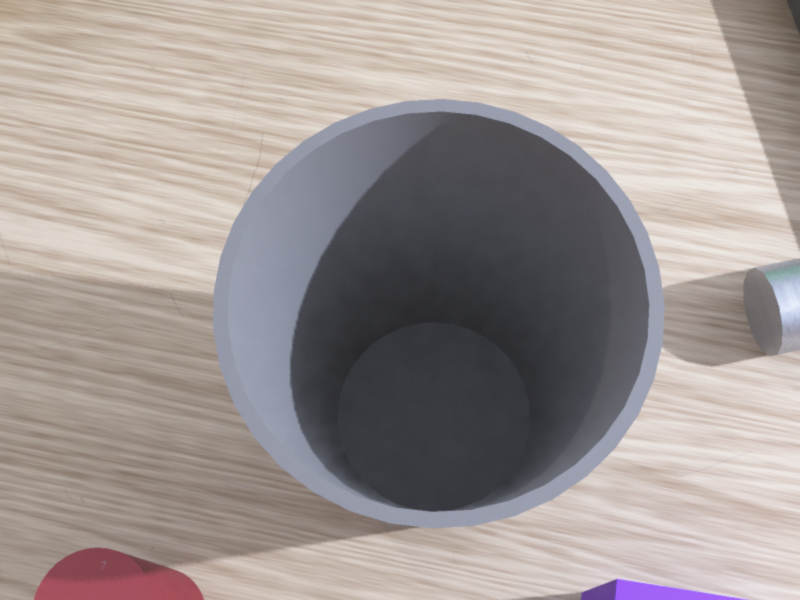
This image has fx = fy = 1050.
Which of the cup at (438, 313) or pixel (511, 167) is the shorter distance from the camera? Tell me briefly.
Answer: The closer one is pixel (511, 167).
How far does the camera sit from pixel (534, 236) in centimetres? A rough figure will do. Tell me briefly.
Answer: Its depth is about 25 centimeters.
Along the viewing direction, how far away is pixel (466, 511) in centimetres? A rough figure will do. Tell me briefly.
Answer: It's about 20 centimeters away.
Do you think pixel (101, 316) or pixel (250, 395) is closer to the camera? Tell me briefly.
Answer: Pixel (250, 395) sits closer.
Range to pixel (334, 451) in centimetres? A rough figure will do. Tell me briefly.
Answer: Maybe 29 centimeters.
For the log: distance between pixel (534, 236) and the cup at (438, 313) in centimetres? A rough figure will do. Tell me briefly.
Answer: The distance is about 7 centimeters.
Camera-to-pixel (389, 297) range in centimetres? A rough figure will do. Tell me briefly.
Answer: It's roughly 30 centimeters from the lens.
